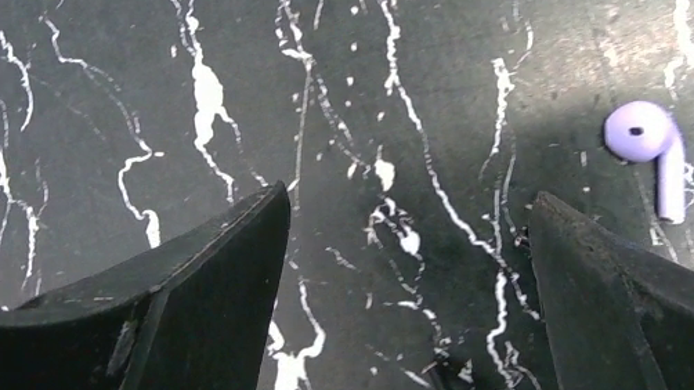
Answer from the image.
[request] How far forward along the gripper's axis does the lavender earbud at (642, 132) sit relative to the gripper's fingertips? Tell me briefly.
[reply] Roughly 0.6 centimeters ahead of the tips.
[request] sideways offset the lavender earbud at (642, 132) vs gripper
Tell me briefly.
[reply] Approximately 5.9 centimeters right.
